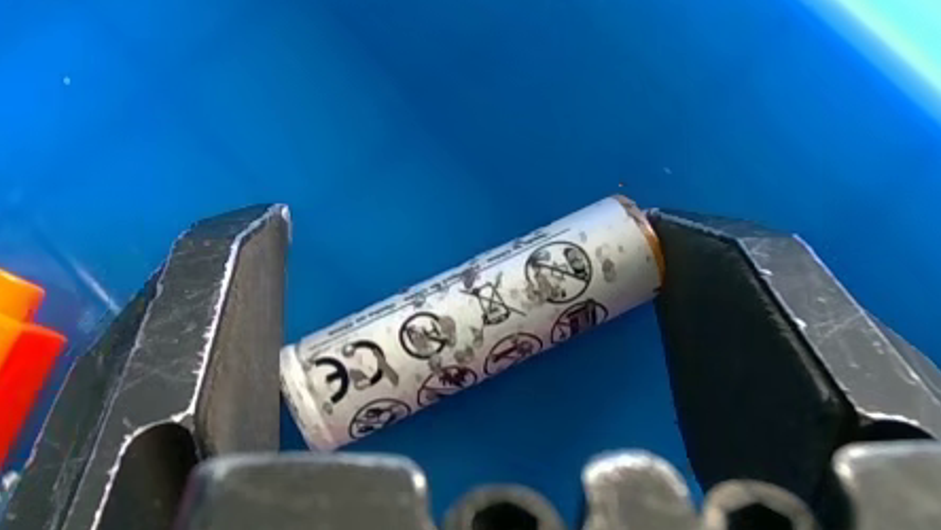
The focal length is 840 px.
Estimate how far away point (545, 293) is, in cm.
10.1
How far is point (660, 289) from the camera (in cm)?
10.8
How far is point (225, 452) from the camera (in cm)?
7.0
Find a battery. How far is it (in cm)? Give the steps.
Location: (469, 319)
Opposite edges: (291, 407), (653, 235)
Size in the image = sqrt((653 - 291)^2 + (407 - 235)^2) = 401 px
Real size: about 5.0 cm
Depth = focal length * real size / size in the image = 840 * 5.0 / 401 = 10.5 cm
